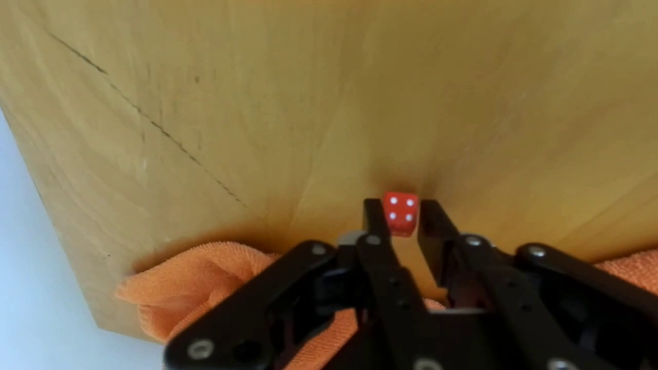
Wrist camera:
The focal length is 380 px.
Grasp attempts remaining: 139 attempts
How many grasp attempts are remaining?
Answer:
There are 139 grasp attempts remaining.
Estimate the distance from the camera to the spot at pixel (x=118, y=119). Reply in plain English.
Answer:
Roughly 16.9cm from the viewpoint.
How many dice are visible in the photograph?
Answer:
One die
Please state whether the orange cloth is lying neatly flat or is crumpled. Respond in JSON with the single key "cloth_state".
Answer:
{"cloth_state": "crumpled"}
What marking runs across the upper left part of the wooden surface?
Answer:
A thin, dark diagonal line
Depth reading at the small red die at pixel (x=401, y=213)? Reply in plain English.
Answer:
16.4cm.
